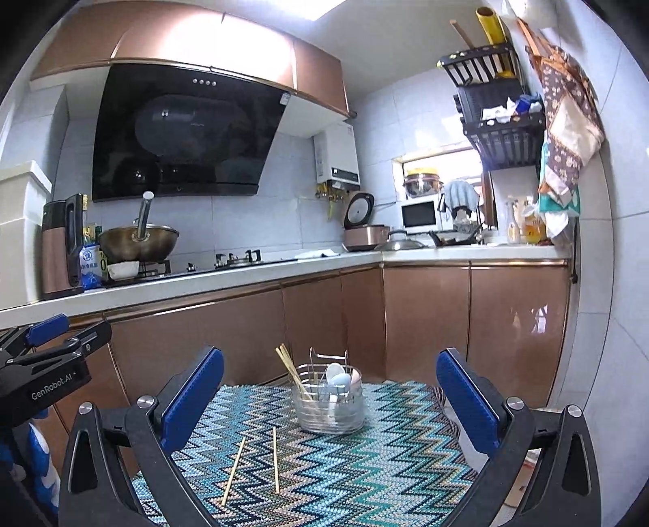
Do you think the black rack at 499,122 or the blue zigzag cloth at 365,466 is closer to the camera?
The blue zigzag cloth is nearer the lens.
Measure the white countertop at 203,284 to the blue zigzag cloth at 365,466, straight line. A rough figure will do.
That's roughly 58 cm.
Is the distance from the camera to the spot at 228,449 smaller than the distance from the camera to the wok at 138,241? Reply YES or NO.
YES
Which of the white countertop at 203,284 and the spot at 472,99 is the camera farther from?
The spot at 472,99 is deeper.
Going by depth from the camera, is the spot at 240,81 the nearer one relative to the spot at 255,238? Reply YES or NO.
YES
